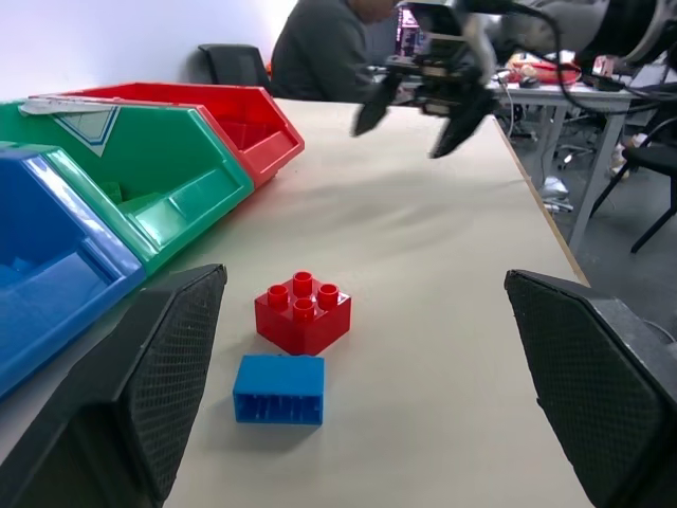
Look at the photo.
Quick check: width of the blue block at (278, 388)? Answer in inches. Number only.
1.2
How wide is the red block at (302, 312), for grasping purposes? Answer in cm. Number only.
4.0
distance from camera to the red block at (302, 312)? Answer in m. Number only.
0.179
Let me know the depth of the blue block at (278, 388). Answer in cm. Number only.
14.7
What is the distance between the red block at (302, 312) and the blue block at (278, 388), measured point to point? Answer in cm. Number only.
3.9
